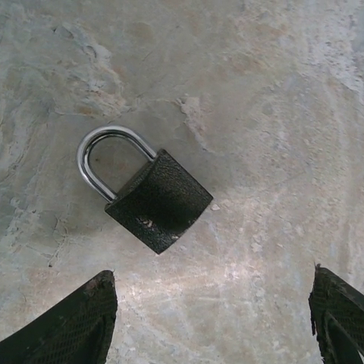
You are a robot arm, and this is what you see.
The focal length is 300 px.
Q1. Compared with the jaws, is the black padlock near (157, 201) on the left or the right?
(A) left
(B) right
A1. A

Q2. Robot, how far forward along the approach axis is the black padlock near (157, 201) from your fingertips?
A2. 2.5 cm

